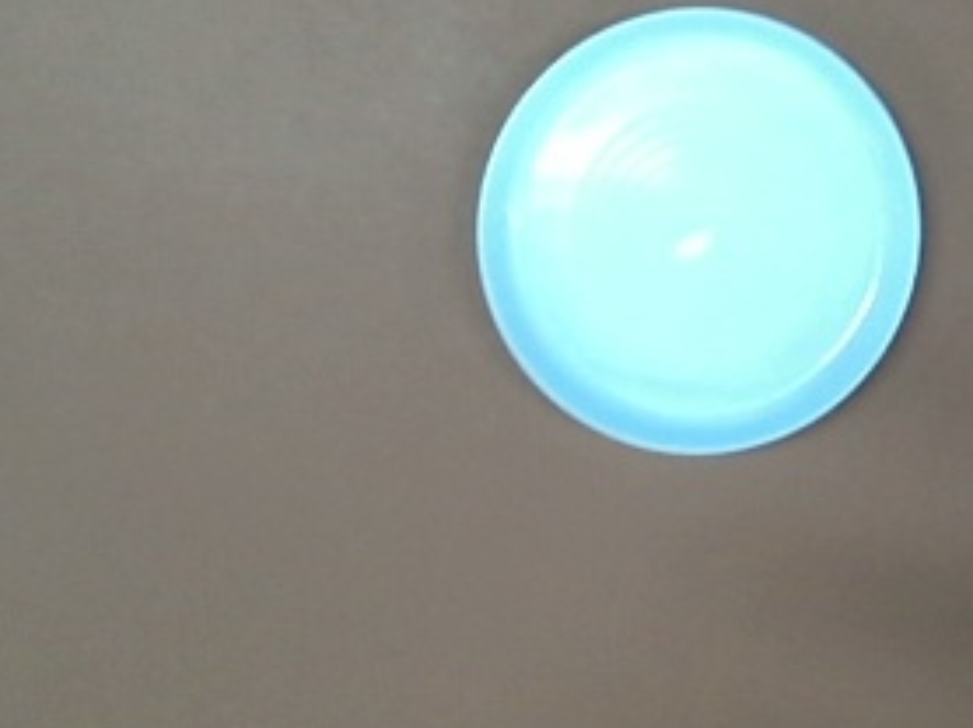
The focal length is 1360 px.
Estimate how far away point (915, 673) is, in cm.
60.2
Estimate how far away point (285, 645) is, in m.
0.625
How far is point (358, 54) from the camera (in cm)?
59.1
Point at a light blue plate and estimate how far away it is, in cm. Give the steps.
Pixel: (698, 218)
Opposite edges: (700, 8), (700, 453)
Size in the image = 453 − 8 = 445 px
Real size ≈ 18.7 cm
Distance = focal length × real size / size in the image = 1360 × 18.7 / 445 = 57.2 cm
